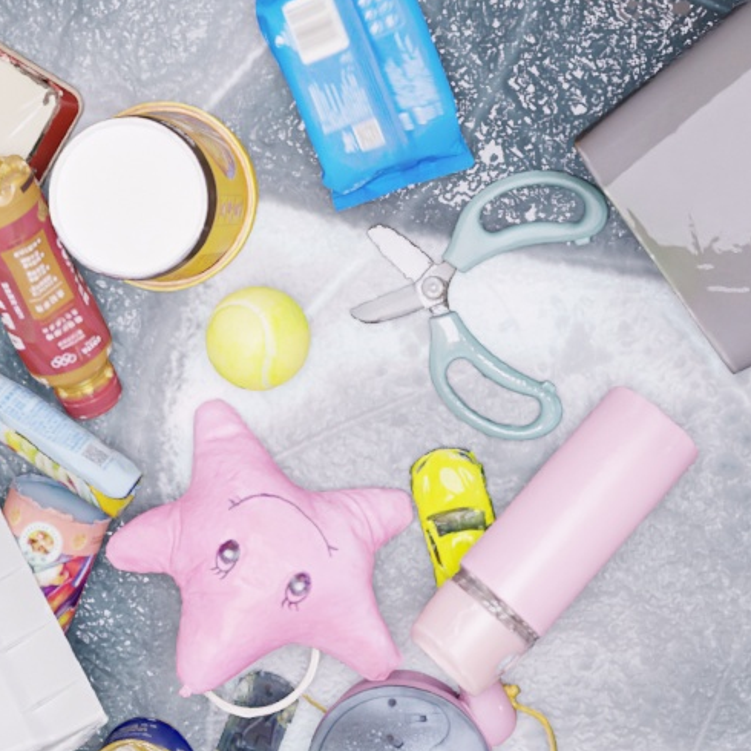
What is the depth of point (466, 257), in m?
0.86
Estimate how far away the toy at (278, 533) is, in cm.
87.0
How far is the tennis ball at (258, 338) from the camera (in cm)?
87.0
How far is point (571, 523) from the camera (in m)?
0.81
